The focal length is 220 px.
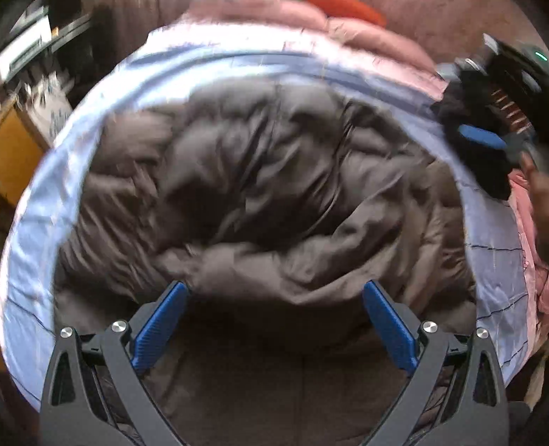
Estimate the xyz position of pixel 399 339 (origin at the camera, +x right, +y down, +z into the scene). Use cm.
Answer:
(5.2, 4.8, 6.8)

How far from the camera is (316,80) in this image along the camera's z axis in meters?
0.426

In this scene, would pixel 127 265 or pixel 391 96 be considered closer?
pixel 127 265

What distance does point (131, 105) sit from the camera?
0.313 m

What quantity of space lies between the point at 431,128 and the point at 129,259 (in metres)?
0.730

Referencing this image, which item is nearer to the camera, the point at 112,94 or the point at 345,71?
the point at 112,94

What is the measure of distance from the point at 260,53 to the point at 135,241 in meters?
0.540

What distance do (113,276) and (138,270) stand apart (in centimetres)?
3.4

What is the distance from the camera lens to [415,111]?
46.6 centimetres

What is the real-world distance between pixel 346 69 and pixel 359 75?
0.043m

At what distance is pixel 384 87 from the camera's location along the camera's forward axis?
0.481 metres

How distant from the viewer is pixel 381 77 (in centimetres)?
51.9

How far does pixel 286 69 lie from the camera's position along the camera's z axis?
422 mm

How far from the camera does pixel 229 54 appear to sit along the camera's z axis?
0.418 metres

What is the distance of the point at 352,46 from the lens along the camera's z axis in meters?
0.640

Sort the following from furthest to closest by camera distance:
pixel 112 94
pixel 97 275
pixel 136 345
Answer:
pixel 112 94 > pixel 97 275 > pixel 136 345

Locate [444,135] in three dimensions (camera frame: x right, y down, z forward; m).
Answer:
(0.499, -0.256, 0.442)

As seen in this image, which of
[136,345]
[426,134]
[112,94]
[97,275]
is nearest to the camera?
[136,345]

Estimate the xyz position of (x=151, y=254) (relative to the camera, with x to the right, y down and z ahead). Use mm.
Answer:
(-125, 32, 190)

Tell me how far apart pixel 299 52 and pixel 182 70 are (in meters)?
0.338

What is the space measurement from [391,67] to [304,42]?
0.370 meters

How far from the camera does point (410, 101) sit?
477 mm

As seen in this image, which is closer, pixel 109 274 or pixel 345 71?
pixel 109 274
